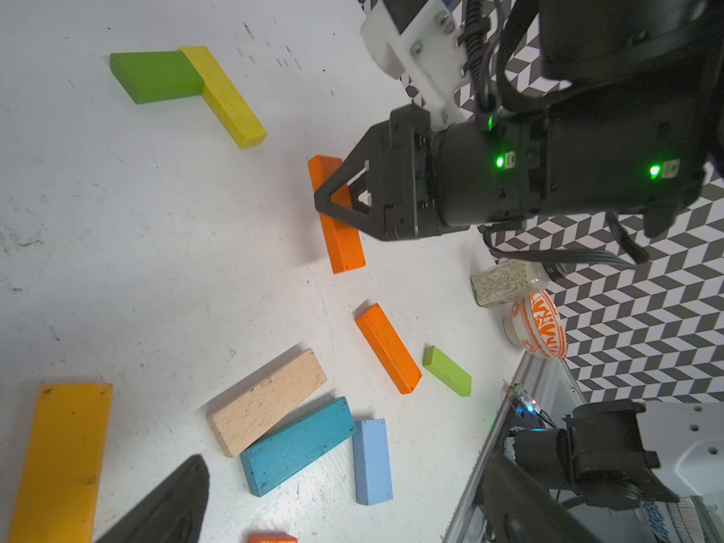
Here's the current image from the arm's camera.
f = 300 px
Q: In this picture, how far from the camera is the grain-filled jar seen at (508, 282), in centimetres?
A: Looking through the camera, the grain-filled jar seen at (508, 282) is about 43.0 cm away.
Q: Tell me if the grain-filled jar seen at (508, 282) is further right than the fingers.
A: yes
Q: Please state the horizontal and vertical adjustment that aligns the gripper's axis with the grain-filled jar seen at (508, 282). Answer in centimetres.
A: The in-plane displacement from the gripper axis to the grain-filled jar seen at (508, 282) amounts to 25.1 cm right and 9.9 cm down.
